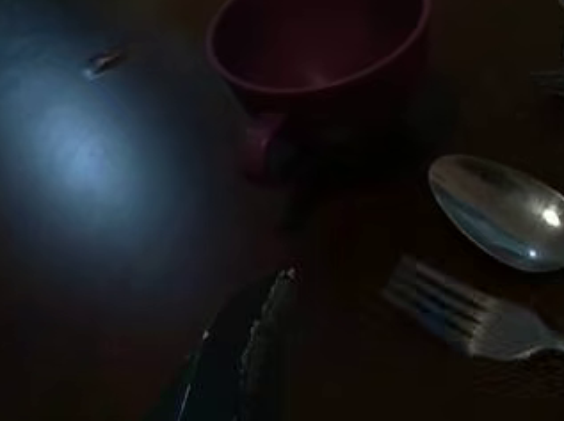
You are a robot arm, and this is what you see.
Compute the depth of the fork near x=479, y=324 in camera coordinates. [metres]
approximately 0.248m
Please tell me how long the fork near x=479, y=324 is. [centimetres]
approximately 6.0cm
